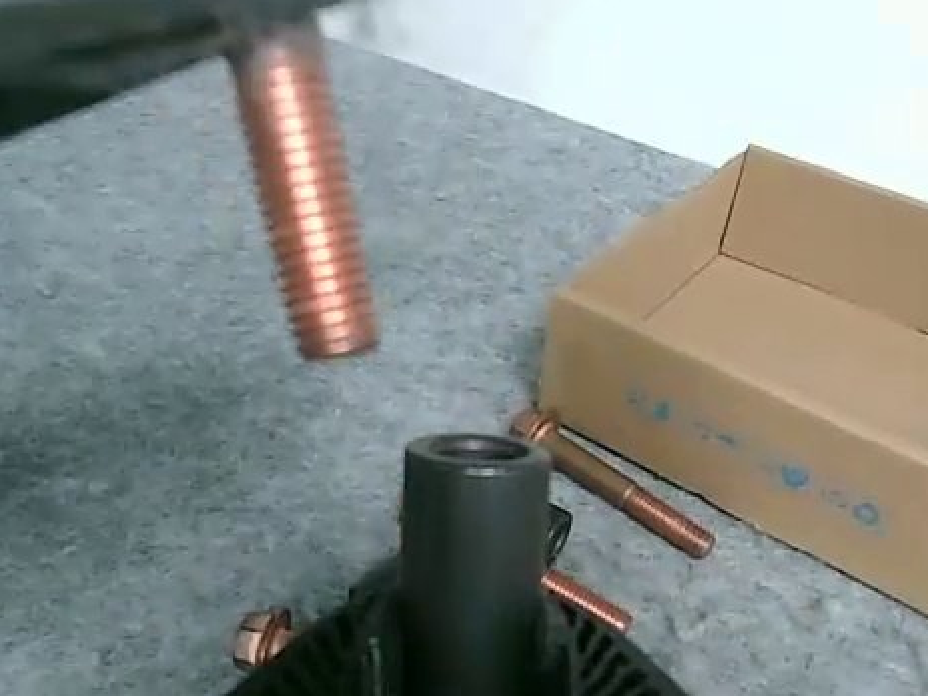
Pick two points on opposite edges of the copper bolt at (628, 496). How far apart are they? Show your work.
Real size: about 7.4 cm
Edge pixels: (520, 413), (703, 554)
Apparent size = sqrt((703 - 520)^2 + (554 - 413)^2) = 231 px
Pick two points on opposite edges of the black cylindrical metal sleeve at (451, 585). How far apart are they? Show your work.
Real size: about 1.9 cm
Edge pixels: (398, 583), (541, 589)
Apparent size = sqrt((541 - 398)^2 + (589 - 583)^2) = 143 px
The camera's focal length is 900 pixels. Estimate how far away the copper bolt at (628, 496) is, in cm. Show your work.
Depth = focal length * real size / apparent size = 900 * 7.4 / 231 = 28.8 cm
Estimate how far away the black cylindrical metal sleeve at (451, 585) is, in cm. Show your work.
Depth = focal length * real size / apparent size = 900 * 1.9 / 143 = 12.0 cm
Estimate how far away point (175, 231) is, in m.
0.386
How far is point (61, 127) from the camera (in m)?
0.448
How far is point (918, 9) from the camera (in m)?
0.384
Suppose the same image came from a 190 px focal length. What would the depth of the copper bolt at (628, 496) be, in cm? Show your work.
Depth = focal length * real size / apparent size = 190 * 7.4 / 231 = 6.1 cm
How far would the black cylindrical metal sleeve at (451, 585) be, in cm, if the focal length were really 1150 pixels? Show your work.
Depth = focal length * real size / apparent size = 1150 * 1.9 / 143 = 15.3 cm
